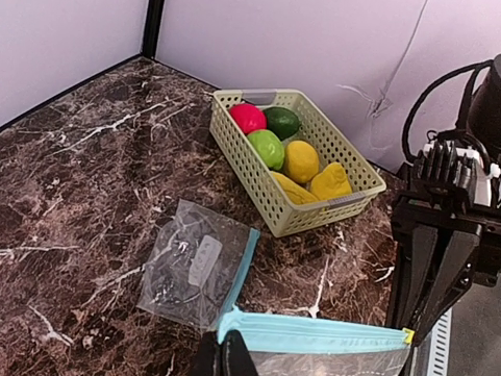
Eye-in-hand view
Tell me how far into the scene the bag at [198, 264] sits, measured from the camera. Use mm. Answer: 450 millimeters
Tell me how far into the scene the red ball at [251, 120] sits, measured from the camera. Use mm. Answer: 629 millimeters
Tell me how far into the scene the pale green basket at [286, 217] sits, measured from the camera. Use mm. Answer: 484 millimeters
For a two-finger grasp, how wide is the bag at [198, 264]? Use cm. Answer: 12.4 centimeters
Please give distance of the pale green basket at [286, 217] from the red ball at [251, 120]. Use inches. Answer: 8.3 inches
